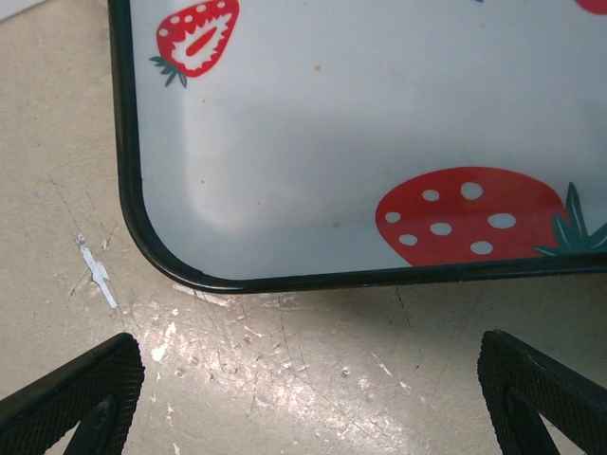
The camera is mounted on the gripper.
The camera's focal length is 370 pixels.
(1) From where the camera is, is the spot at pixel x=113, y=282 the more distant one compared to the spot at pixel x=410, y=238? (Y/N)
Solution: Y.
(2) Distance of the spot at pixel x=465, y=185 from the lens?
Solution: 13.9 cm.
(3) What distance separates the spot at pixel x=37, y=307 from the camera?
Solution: 17.3 cm.
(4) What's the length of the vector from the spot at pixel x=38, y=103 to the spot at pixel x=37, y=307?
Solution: 9.6 cm.
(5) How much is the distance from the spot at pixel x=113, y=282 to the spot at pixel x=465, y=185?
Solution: 15.4 cm.
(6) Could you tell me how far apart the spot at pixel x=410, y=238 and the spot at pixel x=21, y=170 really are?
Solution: 18.1 cm.
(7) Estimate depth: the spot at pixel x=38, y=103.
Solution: 17.4 cm.
